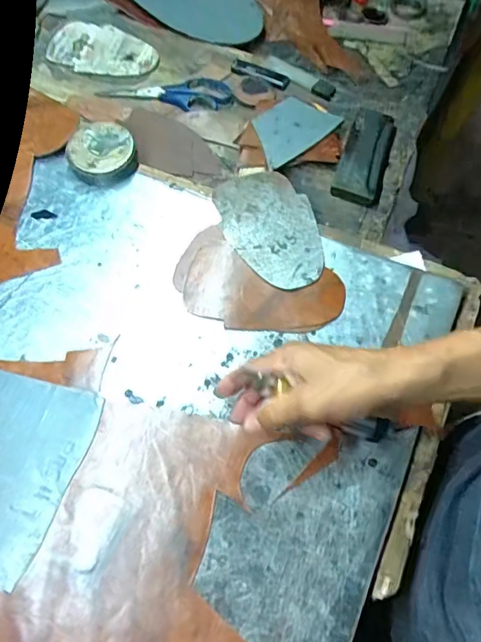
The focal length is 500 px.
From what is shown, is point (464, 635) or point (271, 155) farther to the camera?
point (271, 155)

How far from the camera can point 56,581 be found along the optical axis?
1.298 ft

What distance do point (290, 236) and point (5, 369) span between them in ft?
1.028

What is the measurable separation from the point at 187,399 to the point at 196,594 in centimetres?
15.9

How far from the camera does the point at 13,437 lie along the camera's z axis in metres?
0.445

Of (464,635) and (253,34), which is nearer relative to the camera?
(464,635)

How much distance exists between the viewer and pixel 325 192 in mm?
606

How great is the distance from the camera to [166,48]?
2.349 feet

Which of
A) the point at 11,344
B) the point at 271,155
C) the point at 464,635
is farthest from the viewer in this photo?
the point at 271,155

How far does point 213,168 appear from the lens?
2.047 ft

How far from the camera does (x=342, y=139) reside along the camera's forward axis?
0.630 metres

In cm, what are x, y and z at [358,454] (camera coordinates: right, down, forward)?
(10.3, 11.6, 43.9)

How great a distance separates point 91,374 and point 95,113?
0.373 metres

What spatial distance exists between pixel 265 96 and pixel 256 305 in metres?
0.314

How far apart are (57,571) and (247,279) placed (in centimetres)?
30.6

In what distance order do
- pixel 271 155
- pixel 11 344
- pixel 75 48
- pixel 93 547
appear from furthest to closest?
pixel 75 48, pixel 271 155, pixel 11 344, pixel 93 547

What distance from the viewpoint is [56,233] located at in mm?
546

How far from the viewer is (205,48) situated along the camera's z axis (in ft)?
2.349

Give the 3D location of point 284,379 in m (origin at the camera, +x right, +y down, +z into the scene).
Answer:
(0.034, 0.046, 0.391)

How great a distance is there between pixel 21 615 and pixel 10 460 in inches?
4.75

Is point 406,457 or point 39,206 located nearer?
point 406,457

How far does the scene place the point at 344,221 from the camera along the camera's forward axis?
58.3cm

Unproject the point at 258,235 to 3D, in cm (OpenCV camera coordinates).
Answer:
(1.9, -9.2, 53.9)
